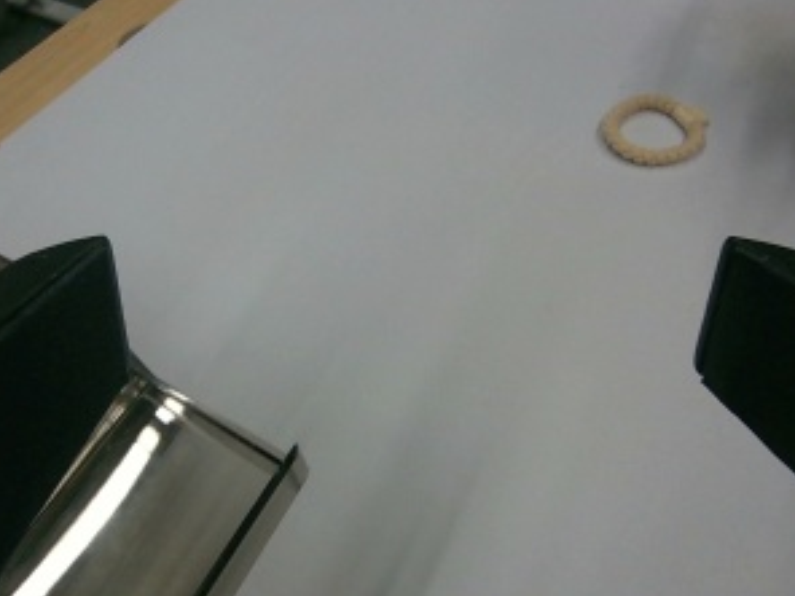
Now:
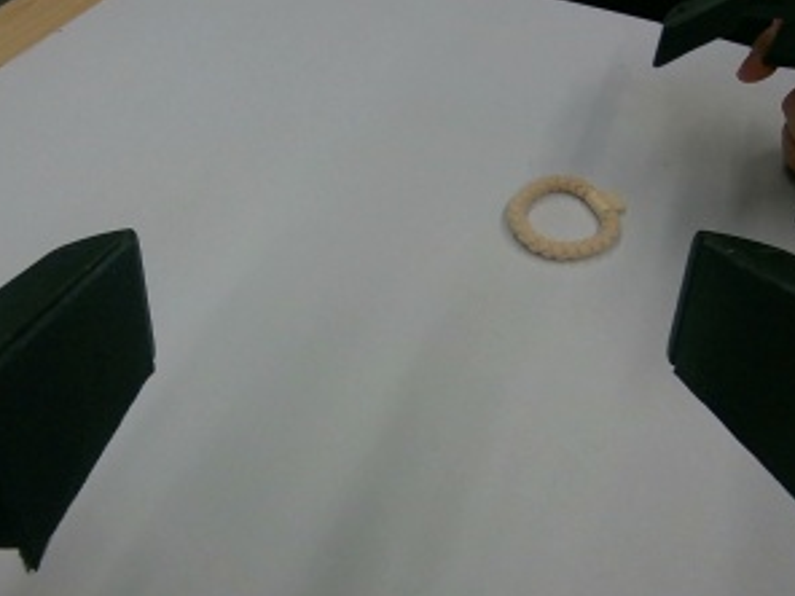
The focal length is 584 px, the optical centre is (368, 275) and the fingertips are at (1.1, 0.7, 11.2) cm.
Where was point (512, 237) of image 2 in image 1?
[606, 147]
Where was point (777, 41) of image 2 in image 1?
out of view
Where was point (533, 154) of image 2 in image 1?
[622, 77]
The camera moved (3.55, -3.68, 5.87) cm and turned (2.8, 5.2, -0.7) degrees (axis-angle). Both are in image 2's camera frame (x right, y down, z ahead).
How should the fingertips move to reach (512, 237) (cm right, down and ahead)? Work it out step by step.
Match in image 1: (606, 147)
Lens distortion: small
Corrected for the turn = (606, 147) rotated by (-2.8, -5.2, 0.7) degrees = (546, 183)
Disparity in y = 183 - 237 = -54 px
Pixels from centre = 183 - 275 = -92 px
Depth = (focal length * move down - pixels from centre * move ahead) / disparity = (584 * (-3.68) - (-92) * 5.87) / (-54) = (-2149.12 - (-540.04)) / (-54) = -1609.08 / (-54) = 29.8 cm
Right of the camera = (x - centre x) * depth / focal length = (512 - 368) * 29.8 / 584 = 7.3 cm
Down from the camera = (y - centre y) * depth / focal length = (237 - 275) * 29.8 / 584 = -1.9 cm
Offset = (right, down, depth) - fingertips = (7.3, -1.9, 29.8) - (1.1, 0.7, 11.2) = (6.2, -2.6, 18.6) cm
Between the fingers? no
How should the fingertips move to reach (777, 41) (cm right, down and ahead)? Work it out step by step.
Match in image 1: out of view, so can't triangulate
Depth ≈ 25.9 cm
Right of the camera ≈ 18.4 cm
Down from the camera ≈ -10.5 cm
Offset = (right, down, depth) - fingertips = (18.4, -10.5, 25.9) - (1.1, 0.7, 11.2) = (17.3, -11.2, 14.7) cm
Between the fingers? no
